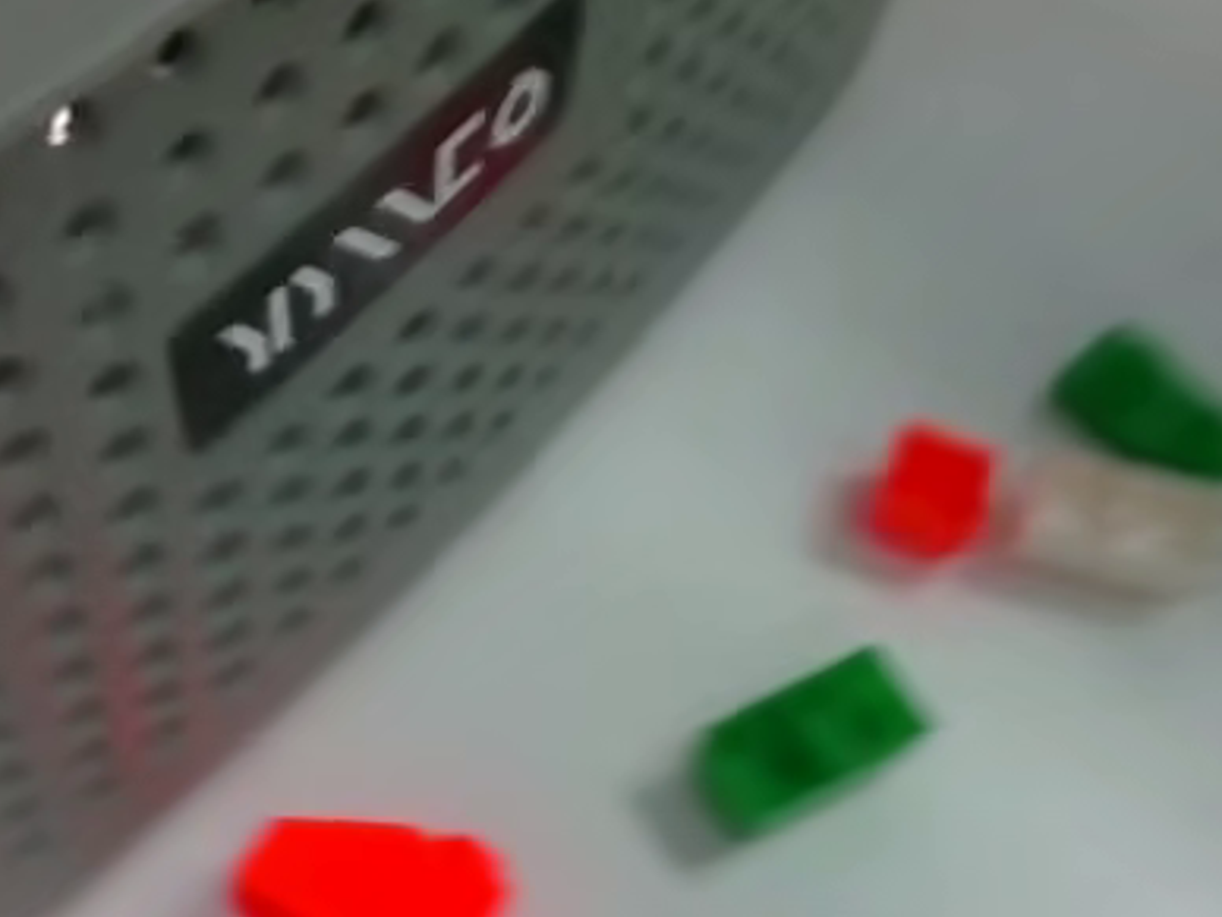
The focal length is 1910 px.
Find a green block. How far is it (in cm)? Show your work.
Position in the image: (820, 735)
Endpoints: (707, 800), (901, 689)
Size in the image = √((901 − 707)² + (800 − 689)²) = 224 px
Actual size ≈ 3.4 cm
Distance from the camera = focal length × actual size ÷ size in the image = 1910 × 3.4 ÷ 224 = 29.0 cm
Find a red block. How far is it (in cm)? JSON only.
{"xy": [379, 902], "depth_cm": 24.9}
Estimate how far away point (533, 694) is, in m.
0.28
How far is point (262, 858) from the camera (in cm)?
24.9
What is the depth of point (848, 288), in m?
0.32
